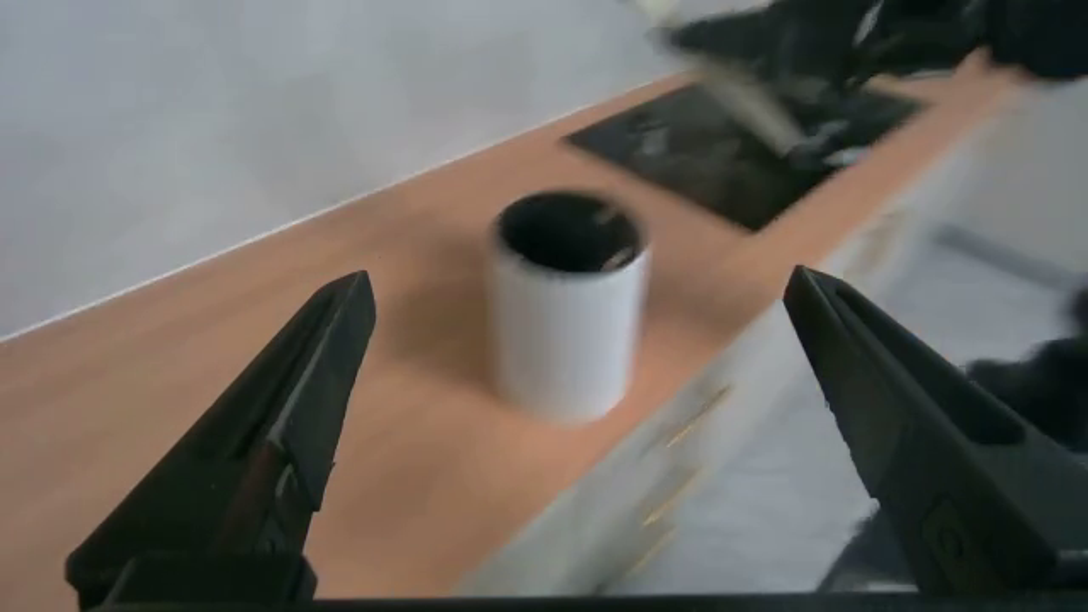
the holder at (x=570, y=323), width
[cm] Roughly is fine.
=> around 14 cm
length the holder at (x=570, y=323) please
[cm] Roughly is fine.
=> around 23 cm
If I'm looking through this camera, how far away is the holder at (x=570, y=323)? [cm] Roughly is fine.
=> around 49 cm
